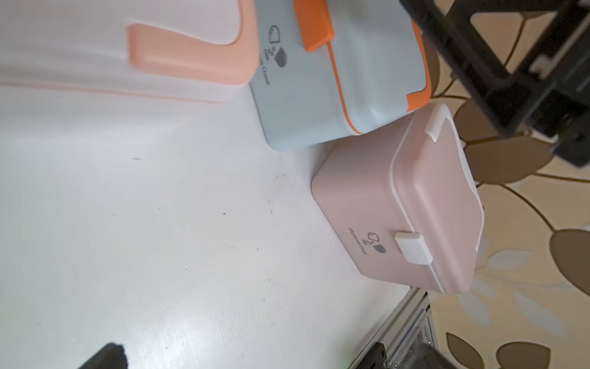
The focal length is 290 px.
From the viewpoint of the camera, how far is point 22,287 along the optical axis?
194 millimetres

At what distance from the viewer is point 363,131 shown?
294mm

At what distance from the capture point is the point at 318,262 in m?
0.424

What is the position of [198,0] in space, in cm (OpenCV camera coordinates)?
(-5.1, -9.0, 15.0)

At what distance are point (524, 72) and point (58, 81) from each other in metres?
0.196

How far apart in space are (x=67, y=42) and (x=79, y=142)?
0.507 ft

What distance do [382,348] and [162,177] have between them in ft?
1.489

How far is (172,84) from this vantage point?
141 millimetres

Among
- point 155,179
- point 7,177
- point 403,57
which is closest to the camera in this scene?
point 7,177

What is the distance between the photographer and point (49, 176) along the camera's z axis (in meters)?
0.212

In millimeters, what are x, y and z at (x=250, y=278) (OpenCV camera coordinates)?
(-54, 105, 338)

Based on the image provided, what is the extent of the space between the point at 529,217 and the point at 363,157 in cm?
34.8

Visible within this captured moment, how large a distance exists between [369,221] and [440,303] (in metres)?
0.410

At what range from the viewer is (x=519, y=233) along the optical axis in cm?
54.0

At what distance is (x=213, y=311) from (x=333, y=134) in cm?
21.8

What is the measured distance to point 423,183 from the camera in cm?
33.0

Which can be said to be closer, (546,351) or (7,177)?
(7,177)

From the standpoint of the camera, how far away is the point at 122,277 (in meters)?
0.241

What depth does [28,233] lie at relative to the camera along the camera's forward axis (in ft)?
0.654

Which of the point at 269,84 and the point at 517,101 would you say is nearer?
the point at 517,101

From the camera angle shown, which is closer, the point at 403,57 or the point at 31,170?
the point at 31,170

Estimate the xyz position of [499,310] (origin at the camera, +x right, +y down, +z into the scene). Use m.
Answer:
(0.393, 0.230, 0.593)

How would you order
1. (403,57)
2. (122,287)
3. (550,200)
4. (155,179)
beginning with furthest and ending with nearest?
1. (550,200)
2. (403,57)
3. (155,179)
4. (122,287)
